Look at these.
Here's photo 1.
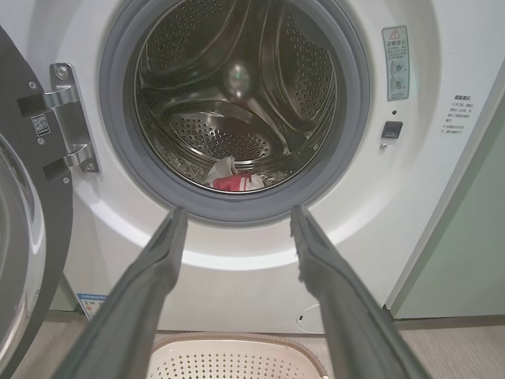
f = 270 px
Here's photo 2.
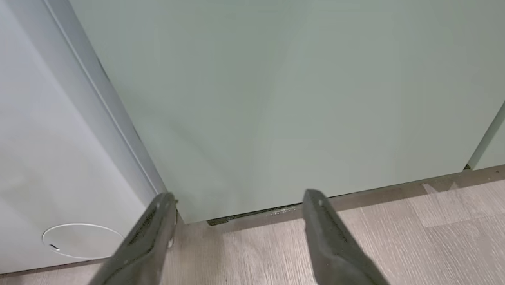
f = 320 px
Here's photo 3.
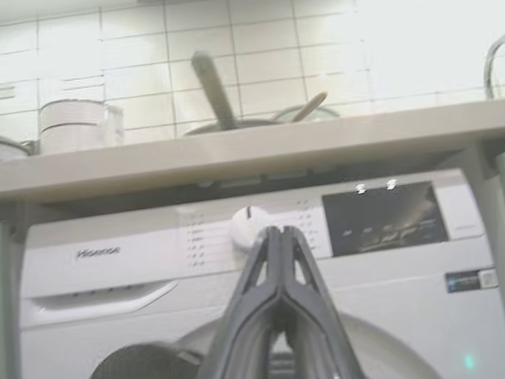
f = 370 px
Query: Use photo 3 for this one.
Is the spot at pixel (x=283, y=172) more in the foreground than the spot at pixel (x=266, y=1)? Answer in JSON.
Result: {"answer": true}
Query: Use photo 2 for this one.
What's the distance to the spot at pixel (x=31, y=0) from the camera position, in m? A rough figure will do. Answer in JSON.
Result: {"answer_m": 0.21}
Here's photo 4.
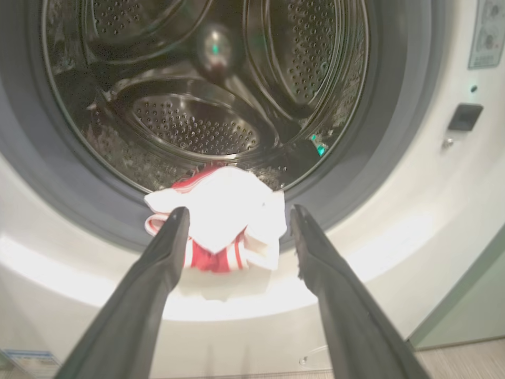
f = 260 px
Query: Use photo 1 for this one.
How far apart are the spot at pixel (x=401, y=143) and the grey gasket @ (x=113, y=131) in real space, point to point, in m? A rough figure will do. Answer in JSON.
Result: {"answer_m": 0.38}
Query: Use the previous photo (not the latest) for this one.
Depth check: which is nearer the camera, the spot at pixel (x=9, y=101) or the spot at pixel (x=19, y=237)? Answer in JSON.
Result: {"answer": "spot at pixel (x=19, y=237)"}
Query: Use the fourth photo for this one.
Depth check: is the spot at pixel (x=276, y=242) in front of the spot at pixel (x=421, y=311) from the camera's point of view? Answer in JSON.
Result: {"answer": true}
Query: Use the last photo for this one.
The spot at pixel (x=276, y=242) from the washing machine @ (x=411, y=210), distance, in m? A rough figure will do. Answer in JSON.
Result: {"answer_m": 0.14}
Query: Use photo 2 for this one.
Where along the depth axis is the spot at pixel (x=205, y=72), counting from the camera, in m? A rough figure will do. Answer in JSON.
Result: {"answer_m": 0.27}
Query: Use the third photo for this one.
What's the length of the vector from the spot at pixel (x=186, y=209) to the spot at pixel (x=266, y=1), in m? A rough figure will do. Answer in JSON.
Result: {"answer_m": 0.66}
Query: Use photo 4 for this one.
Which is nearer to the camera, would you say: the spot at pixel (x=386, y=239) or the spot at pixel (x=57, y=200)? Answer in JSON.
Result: {"answer": "spot at pixel (x=57, y=200)"}
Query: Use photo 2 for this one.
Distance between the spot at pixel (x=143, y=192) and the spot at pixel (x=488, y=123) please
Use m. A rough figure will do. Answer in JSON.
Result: {"answer_m": 0.44}
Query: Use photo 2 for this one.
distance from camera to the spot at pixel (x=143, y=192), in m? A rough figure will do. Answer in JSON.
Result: {"answer_m": 0.39}
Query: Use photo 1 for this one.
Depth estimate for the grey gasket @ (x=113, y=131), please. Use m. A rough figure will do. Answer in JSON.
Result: {"answer_m": 0.34}
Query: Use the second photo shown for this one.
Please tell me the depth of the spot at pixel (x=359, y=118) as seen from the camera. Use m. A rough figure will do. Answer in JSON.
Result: {"answer_m": 0.35}
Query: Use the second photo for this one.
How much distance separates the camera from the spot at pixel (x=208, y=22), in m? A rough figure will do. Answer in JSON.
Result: {"answer_m": 0.24}
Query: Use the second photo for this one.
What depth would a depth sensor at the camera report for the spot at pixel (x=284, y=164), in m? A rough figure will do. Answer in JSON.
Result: {"answer_m": 0.39}
